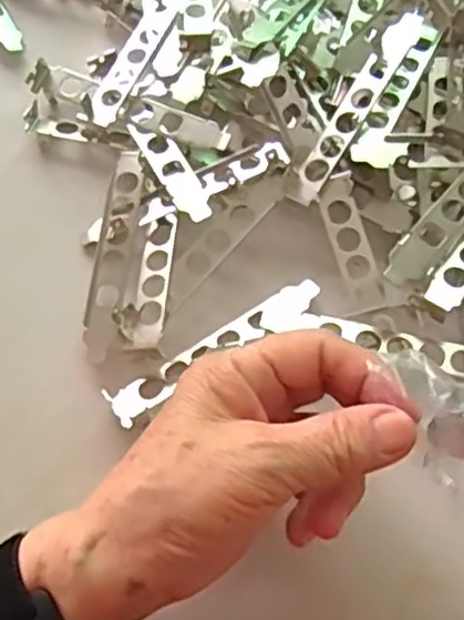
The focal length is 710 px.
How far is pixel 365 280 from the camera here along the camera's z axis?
372 millimetres

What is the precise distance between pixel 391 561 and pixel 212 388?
0.421ft

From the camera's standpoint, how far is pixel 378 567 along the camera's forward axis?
338 millimetres

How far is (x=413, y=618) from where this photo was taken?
334 mm

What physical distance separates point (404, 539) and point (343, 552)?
2.9 cm

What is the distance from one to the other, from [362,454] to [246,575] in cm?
10.8

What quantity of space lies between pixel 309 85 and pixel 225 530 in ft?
0.837

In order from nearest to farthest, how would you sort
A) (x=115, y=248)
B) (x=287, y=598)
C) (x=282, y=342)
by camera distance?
(x=282, y=342) < (x=287, y=598) < (x=115, y=248)

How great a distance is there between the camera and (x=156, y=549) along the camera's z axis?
10.28 inches

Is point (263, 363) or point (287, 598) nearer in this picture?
point (263, 363)

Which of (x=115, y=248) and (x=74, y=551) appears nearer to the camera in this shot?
(x=74, y=551)

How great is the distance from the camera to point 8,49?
0.412 meters

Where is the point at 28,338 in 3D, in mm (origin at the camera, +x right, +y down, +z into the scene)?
(-107, 15, 372)

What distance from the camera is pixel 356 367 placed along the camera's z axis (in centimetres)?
29.2

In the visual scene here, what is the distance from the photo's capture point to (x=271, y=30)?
385 millimetres

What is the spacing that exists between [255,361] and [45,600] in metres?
0.117

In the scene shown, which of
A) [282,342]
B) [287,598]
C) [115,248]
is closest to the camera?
[282,342]

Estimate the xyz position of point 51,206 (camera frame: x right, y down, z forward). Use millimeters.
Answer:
(-101, -58, 393)

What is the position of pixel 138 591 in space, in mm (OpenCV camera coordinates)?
(-34, 101, 266)

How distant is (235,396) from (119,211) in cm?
14.3

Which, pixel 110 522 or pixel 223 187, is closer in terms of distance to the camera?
pixel 110 522

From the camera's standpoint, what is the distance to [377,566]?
339 millimetres

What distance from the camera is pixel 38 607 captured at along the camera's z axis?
26.6 cm
